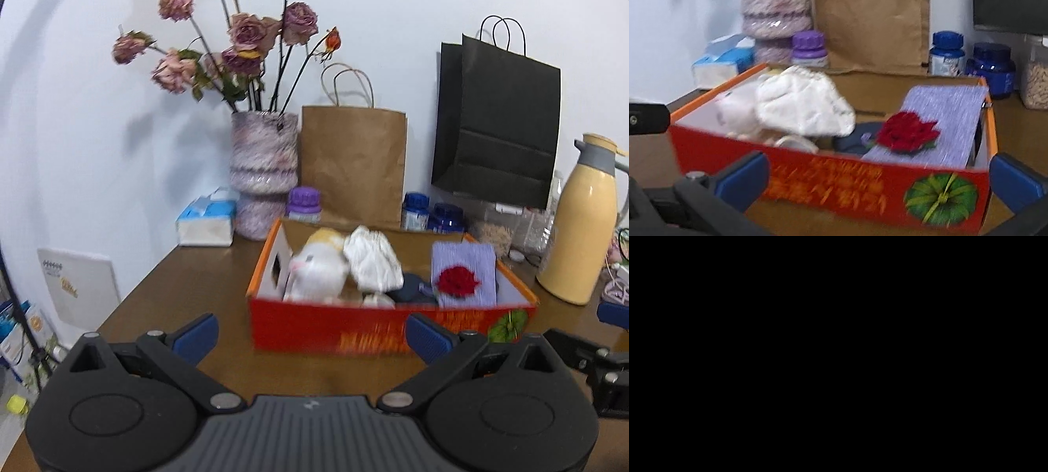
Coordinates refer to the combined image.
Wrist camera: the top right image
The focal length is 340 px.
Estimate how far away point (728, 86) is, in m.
0.410
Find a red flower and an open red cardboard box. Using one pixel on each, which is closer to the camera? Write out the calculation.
Red flower: at (907, 133), depth ~ 31.2 cm
Open red cardboard box: at (834, 190), depth ~ 27.1 cm
Depths: 27.1 < 31.2
Closer: open red cardboard box
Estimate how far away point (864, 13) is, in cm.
55.8
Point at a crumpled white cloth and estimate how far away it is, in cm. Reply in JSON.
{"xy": [802, 106], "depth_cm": 34.7}
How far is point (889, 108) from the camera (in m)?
0.482
